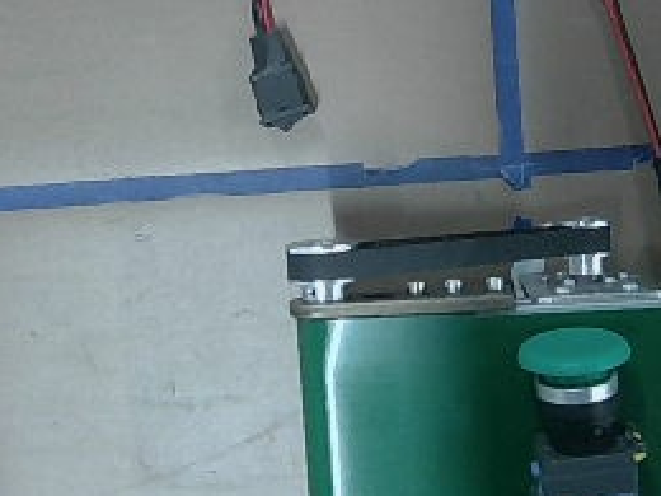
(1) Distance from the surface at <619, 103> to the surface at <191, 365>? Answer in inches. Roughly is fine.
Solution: 8 inches
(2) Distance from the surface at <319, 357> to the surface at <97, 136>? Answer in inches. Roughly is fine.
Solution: 6 inches
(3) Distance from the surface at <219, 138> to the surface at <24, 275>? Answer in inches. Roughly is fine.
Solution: 4 inches
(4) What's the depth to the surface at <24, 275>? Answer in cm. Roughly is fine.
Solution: 51 centimeters
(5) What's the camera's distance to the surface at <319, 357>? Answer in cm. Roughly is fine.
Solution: 43 centimeters
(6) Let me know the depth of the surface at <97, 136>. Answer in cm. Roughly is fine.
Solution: 50 centimeters
